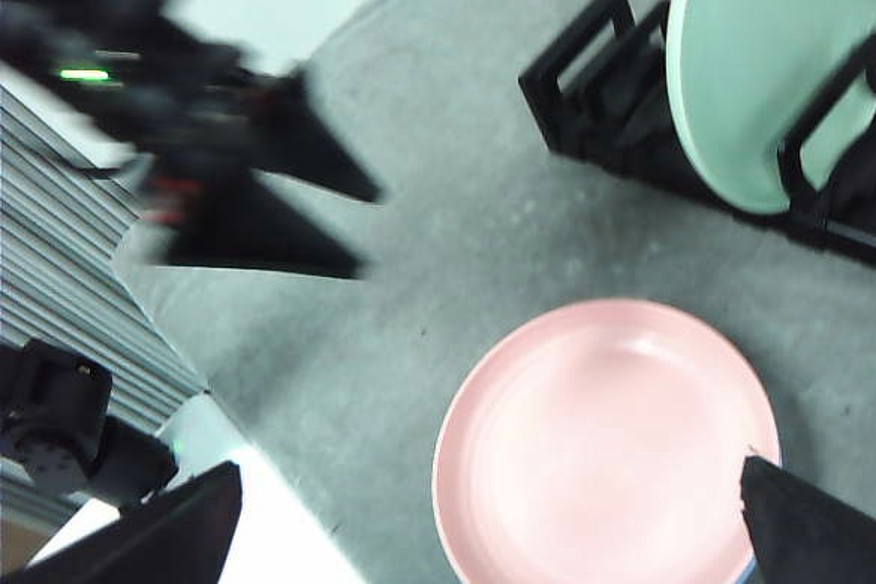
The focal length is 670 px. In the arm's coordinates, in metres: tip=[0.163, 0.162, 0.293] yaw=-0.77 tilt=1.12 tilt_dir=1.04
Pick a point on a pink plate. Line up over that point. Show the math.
Pink plate: pixel (596, 439)
Spot straight below the gripper: below the picture
Error right in the picture ≈ -0.051 m
Error up in the picture ≈ 0.153 m
Picture right, in the arm's axes = (cos(yaw), sin(yaw)) = (cos(-0.77), sin(-0.77)) = (0.718, -0.696)
Picture up, in the arm's axes = (-sin(yaw), cos(yaw)) = (0.696, 0.718)
Move = error right × picture right + error up × picture up = -0.051 × (0.718, -0.696) + 0.153 × (0.696, 0.718) = (0.070, 0.145) m
New position = tip + move = (0.163, 0.162) + (0.070, 0.145) = (0.233, 0.307) m
Length of the move = √(0.070² + 0.145²) = 0.161 m
Lined up to begin with (within 0.02 m)? 0.161 ≥ 0.02, so no
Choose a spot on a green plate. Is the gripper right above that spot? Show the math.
Green plate: pixel (759, 29)
Spot straight below the gripper: below the picture
Error right in the picture ≈ 0.103 m
Error up in the picture ≈ 0.321 m
Picture right, in the arm's axes = (cos(yaw), sin(yaw)) = (cos(-0.77), sin(-0.77)) = (0.718, -0.696)
Picture up, in the arm's axes = (-sin(yaw), cos(yaw)) = (0.696, 0.718)
Move = error right × picture right + error up × picture up = 0.103 × (0.718, -0.696) + 0.321 × (0.696, 0.718) = (0.297, 0.159) m
New position = tip + move = (0.163, 0.162) + (0.297, 0.159) = (0.460, 0.321) m
Length of the move = √(0.297² + 0.159²) = 0.337 m
Lined up (within 0.02 m)? 0.337 ≥ 0.02, so no
